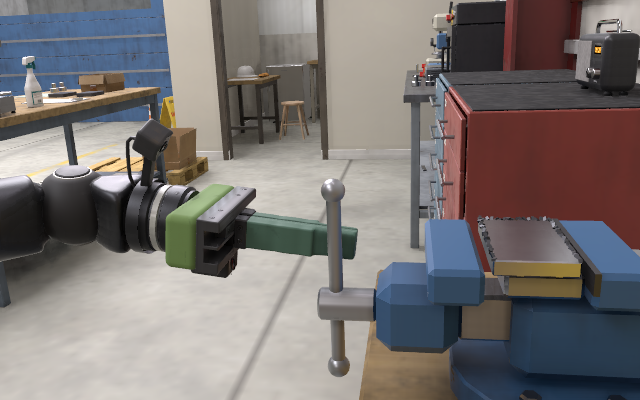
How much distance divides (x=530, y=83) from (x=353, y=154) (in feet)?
12.750

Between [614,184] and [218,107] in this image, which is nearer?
[614,184]

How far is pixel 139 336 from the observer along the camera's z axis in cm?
240.6

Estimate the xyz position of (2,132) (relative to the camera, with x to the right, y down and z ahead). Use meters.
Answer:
(-1.508, -0.321, 2.714)

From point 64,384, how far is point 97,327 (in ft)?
1.429

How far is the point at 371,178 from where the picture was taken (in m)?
4.982

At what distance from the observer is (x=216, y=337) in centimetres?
237.3

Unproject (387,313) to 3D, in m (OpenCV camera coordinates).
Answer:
(0.053, 0.089, 0.449)

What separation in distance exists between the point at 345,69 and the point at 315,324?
3.633 meters

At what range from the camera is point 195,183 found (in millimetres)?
5055

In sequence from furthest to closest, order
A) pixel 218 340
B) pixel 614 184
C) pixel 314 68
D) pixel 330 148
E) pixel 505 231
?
pixel 314 68 → pixel 330 148 → pixel 218 340 → pixel 614 184 → pixel 505 231

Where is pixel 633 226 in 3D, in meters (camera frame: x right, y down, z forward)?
(0.716, 0.061, 1.305)

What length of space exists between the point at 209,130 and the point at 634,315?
578.2 centimetres

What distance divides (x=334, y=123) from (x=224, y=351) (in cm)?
378.1

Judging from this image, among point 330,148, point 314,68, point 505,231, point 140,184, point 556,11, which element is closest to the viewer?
point 505,231

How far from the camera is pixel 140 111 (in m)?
9.442

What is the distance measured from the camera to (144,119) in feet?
31.067

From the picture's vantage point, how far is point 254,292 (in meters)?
2.788

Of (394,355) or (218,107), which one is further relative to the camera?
(218,107)

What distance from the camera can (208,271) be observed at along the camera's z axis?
1.559ft

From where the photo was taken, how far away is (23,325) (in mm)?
2544

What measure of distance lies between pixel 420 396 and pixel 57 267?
10.365 feet
